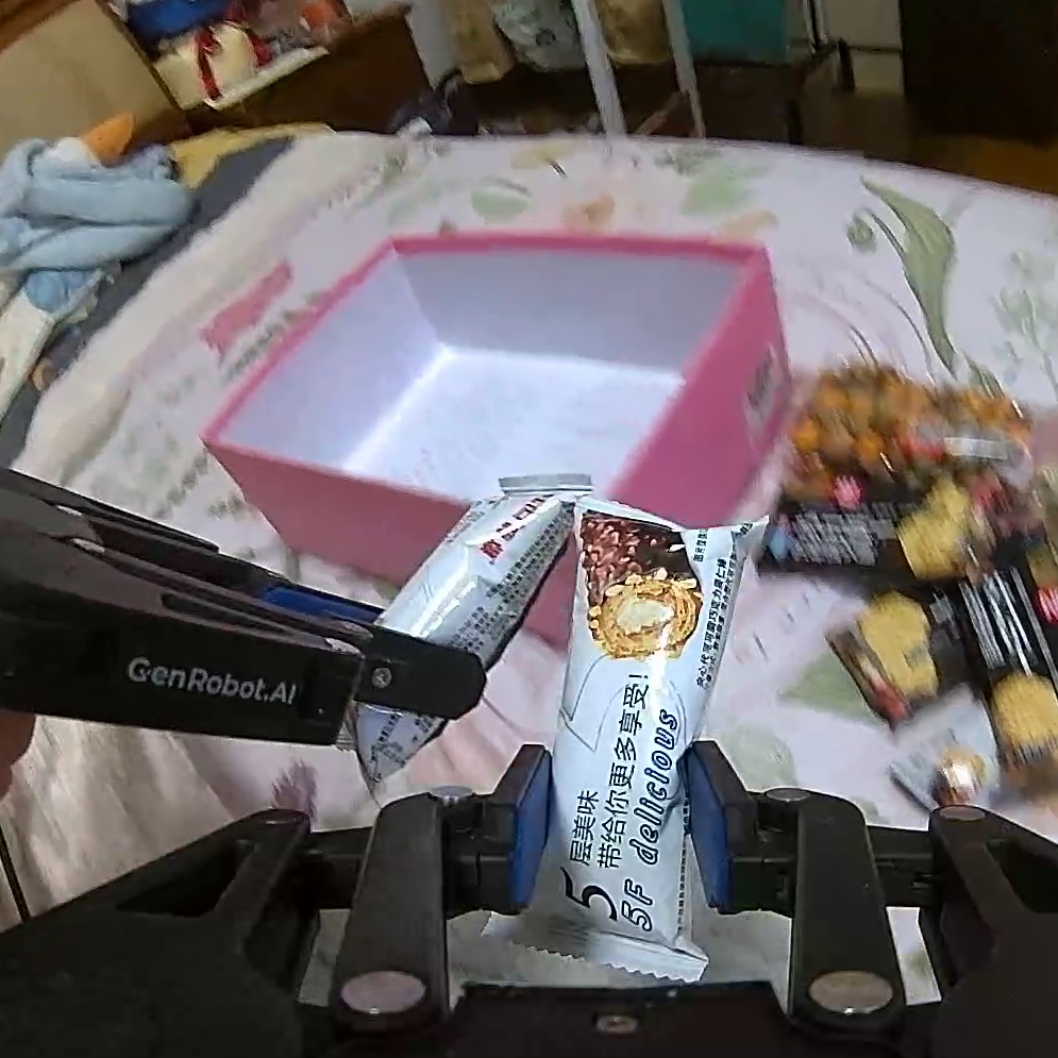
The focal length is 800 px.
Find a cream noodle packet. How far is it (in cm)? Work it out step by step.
Pixel: (657, 589)
Opposite edges: (594, 960), (654, 516)
Size in pixels = √((654 − 594)² + (960 − 516)²) = 448 px
Real size ≈ 8.2 cm
Depth = focal length × real size / size in pixels = 800 × 8.2 / 448 = 14.6 cm
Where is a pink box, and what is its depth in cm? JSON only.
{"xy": [463, 364], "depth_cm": 57.0}
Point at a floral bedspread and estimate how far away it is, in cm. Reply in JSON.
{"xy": [946, 276], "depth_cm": 50.3}
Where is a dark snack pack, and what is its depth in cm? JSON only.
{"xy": [1053, 709], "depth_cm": 28.9}
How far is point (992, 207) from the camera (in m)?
0.548
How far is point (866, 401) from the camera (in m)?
0.421
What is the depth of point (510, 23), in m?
1.517
